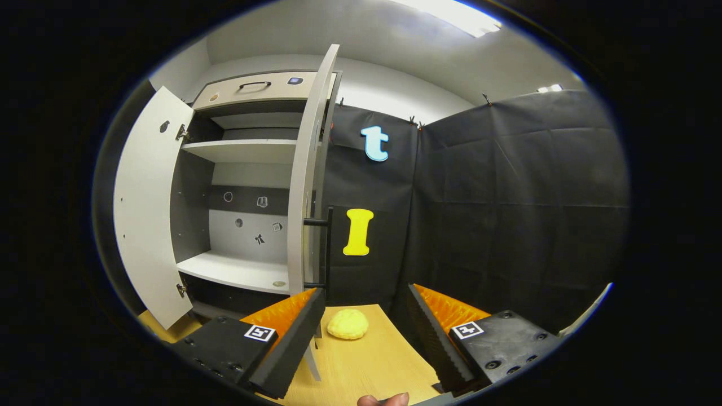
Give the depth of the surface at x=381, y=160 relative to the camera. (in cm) The camera is 121.7 cm from the surface at x=381, y=160.
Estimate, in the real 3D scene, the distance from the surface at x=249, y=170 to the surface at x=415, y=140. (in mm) Around 1252 mm, point to point.
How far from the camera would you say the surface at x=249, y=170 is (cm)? 69.0 cm.
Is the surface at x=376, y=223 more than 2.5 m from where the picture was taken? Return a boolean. False
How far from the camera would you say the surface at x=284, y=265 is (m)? It's 0.673 m away.
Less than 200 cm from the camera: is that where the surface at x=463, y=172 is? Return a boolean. True
